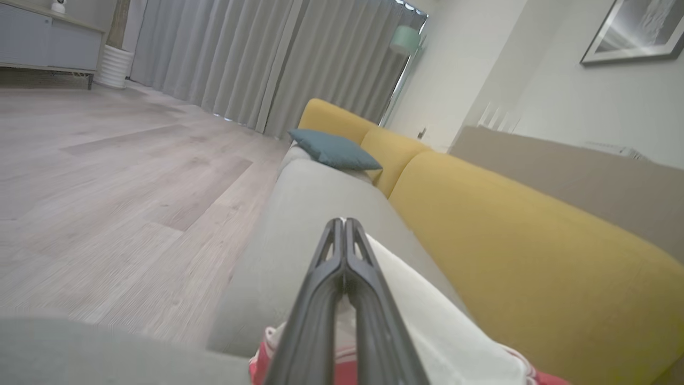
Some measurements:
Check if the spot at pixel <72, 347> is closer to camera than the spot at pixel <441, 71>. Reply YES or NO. YES
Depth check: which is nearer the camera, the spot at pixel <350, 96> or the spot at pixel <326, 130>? spot at pixel <326, 130>
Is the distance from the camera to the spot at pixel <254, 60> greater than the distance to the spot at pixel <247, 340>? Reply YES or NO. YES
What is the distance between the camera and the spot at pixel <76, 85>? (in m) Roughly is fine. 2.0
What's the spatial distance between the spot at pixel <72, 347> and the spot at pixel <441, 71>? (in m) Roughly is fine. 2.6
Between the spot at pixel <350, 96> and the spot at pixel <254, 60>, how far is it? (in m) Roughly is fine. 1.2
